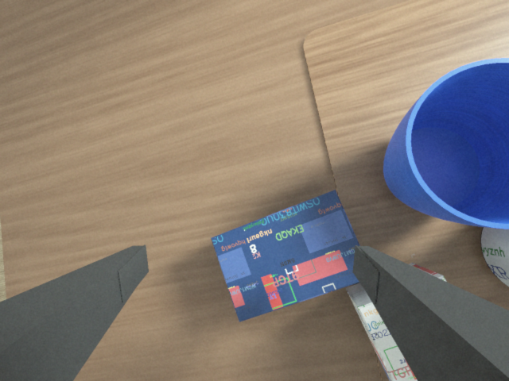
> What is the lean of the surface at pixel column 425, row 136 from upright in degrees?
90
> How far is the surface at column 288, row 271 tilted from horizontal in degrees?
0
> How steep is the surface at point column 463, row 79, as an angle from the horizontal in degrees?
87
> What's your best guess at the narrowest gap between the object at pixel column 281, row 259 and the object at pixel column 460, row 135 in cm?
3.3
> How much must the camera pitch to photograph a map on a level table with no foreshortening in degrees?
12
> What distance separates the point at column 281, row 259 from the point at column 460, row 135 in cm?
15.3
